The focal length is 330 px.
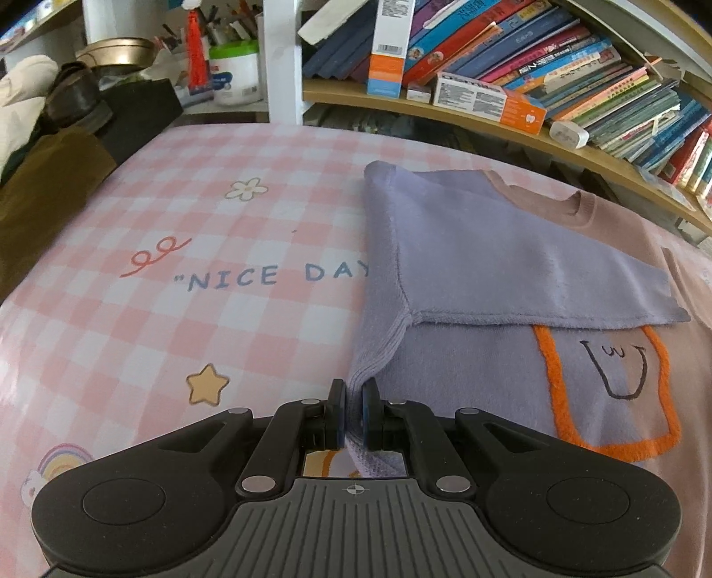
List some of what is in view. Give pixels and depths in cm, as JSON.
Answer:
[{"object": "checked counter", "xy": [178, 311], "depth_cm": 19.6}, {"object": "sweater", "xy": [467, 378], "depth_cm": 17.4}]

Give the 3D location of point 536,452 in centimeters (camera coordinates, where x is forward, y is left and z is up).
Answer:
(6.6, -4.3, -3.5)

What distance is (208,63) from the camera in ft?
1.159

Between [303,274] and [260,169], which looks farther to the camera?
[260,169]

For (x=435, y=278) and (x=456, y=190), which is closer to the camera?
(x=435, y=278)

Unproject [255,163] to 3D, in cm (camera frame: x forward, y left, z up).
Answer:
(30.9, 10.5, 14.8)

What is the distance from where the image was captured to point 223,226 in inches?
9.73

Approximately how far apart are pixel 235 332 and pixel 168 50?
0.587m

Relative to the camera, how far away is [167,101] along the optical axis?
368 mm

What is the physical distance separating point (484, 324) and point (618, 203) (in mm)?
526

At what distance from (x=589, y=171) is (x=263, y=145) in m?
0.639

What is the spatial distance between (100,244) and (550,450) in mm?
336

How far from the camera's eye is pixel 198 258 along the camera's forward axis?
225 millimetres

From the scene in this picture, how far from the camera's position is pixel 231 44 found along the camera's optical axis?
37.4 centimetres

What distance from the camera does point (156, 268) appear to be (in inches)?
8.53

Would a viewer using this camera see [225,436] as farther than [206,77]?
No

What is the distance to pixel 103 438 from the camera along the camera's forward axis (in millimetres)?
139

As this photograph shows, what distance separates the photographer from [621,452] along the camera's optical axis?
0.139 metres
